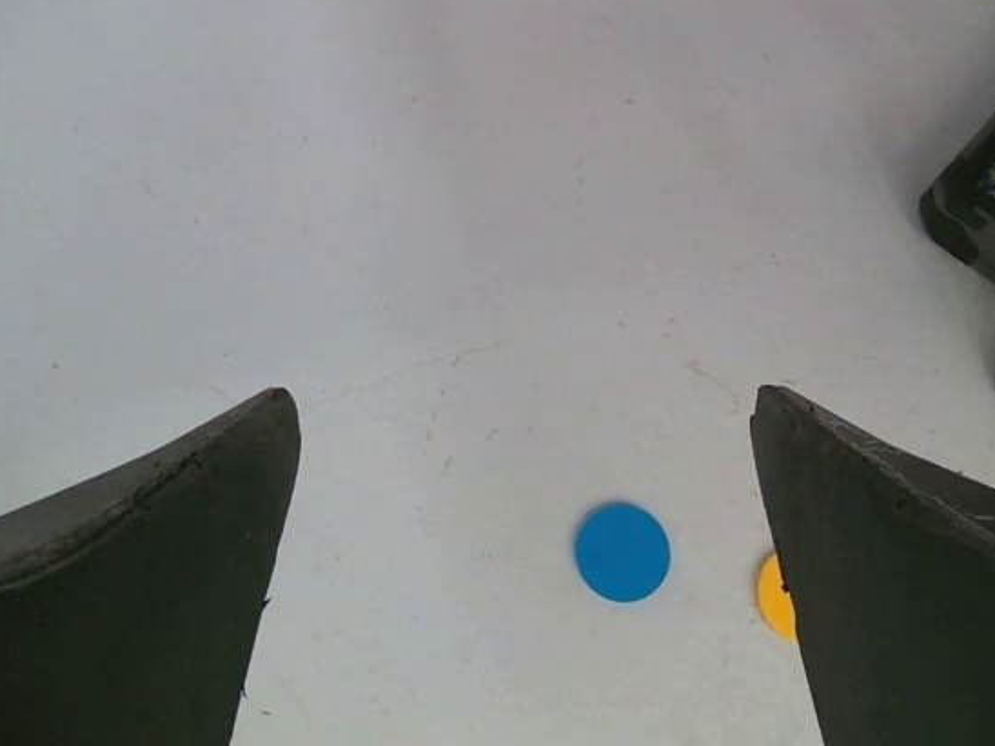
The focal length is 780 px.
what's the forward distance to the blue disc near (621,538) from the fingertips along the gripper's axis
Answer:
91 millimeters
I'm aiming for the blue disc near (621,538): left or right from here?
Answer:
right
